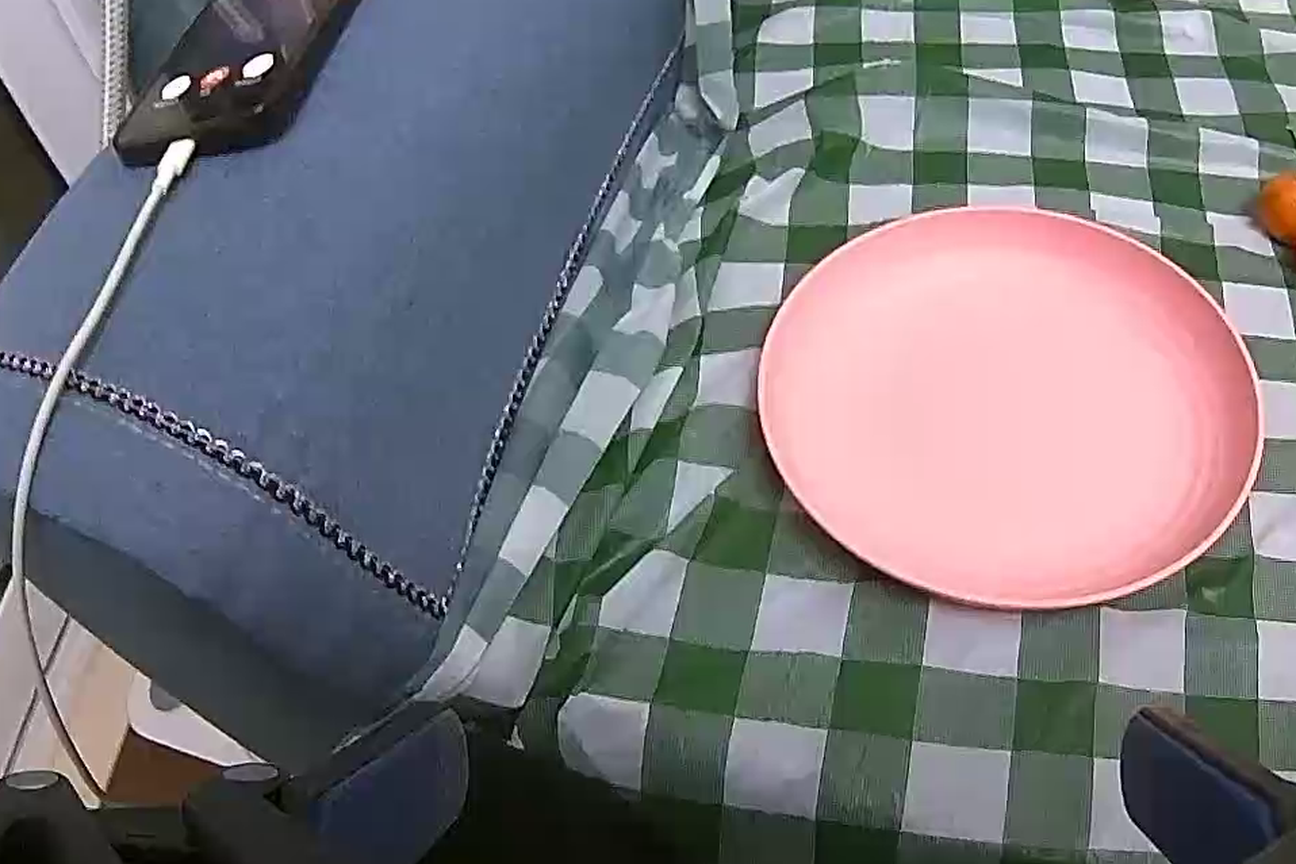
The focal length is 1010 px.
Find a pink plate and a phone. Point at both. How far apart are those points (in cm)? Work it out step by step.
Pink plate: pixel (1003, 406), depth ≈ 39.5 cm
Phone: pixel (236, 76), depth ≈ 29.8 cm
Offset in the image plane ≈ 30.4 cm
Depth offset = 39.5 − 29.8 = 9.7 cm
Total distance = √(offset in the image plane² + depth offset²) = √(30.4² + 9.7²) = 31.9 cm
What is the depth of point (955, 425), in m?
0.391
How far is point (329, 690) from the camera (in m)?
0.281
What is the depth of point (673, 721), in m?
0.327
